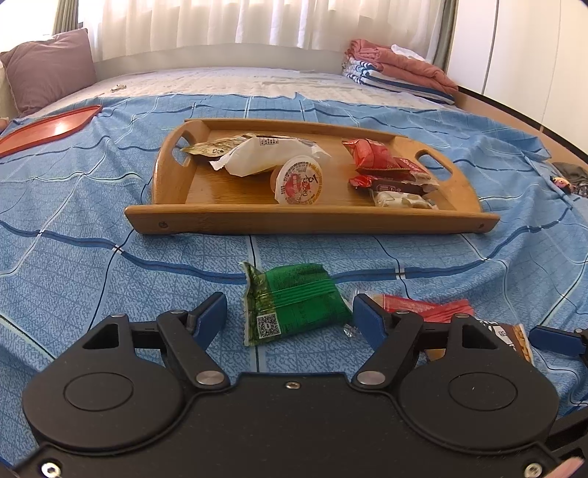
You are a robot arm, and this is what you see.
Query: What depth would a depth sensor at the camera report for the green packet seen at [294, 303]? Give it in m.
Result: 0.145
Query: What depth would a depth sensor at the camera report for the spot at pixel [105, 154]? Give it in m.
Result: 0.294
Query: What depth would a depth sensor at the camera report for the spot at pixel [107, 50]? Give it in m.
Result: 1.046
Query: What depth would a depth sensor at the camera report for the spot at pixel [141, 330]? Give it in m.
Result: 0.083
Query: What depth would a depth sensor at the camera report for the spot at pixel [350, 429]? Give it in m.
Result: 0.044
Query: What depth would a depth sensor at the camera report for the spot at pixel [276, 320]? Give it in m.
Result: 0.141
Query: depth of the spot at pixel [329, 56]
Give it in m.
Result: 1.348
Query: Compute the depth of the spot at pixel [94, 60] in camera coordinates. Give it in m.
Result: 1.052
